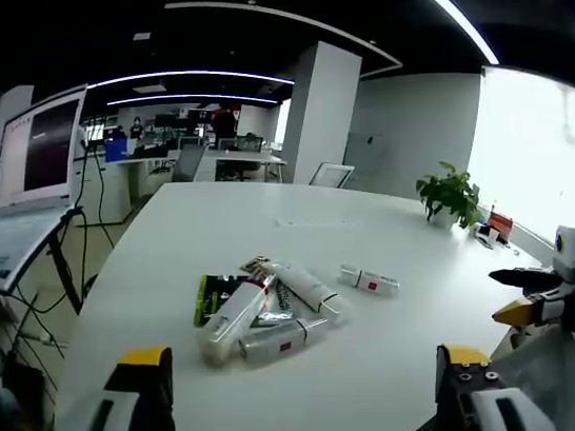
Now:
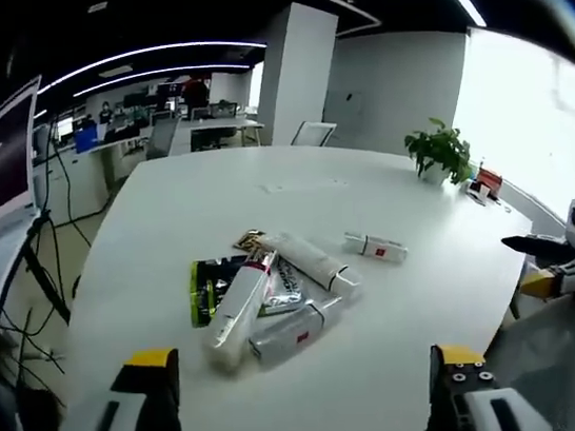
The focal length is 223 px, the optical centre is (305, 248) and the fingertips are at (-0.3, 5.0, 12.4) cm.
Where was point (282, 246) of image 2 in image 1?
[283, 272]
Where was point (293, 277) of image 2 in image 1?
[288, 299]
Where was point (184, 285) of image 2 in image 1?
[192, 292]
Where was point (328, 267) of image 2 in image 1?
[319, 293]
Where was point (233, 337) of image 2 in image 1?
[226, 337]
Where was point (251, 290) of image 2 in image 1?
[249, 302]
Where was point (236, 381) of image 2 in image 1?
[222, 374]
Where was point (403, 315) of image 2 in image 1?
[385, 341]
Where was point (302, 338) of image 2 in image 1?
[286, 347]
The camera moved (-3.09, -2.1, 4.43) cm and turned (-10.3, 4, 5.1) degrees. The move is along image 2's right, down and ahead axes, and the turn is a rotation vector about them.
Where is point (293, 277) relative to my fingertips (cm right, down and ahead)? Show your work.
In image 1: (288, 299)
Lens distortion: small
With the camera's turn undone = (288, 299) rotated by (10.3, -4, -5.1) degrees = (276, 260)
Parallax in x = 276 - 293 = -17 px
Pixels from centre = 276 - 305 = -29 px
Depth = (focal length · move right - pixels from centre · move ahead) / parallax = (223 · (-3.09) - (-29) · 4.43) / (-17) = (-689.07 - (-128.47)) / (-17) = -560.6 / (-17) = 33.0 cm
Right of the camera = (x - centre x) · depth / focal length = (293 - 305) · 33.0 / 223 = -1.8 cm
Down from the camera = (y - centre y) · depth / focal length = (277 - 248) · 33.0 / 223 = 4.3 cm
Offset = (right, down, depth) - fingertips = (-1.8, 4.3, 33.0) - (-0.3, 5.0, 12.4) = (-1.5, -0.7, 20.6) cm
Between the fingers? no
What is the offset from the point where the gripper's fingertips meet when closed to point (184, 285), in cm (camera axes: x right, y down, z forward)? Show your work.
In image 1: (192, 292)
Lens distortion: too large to triangulate
Estimated depth ≈ 28.3 cm
Right of the camera ≈ -17.4 cm
Down from the camera ≈ 5.2 cm
Offset = (right, down, depth) - fingertips = (-17.4, 5.2, 28.3) - (-0.3, 5.0, 12.4) = (-17.1, 0.2, 15.9) cm
Between the fingers? no
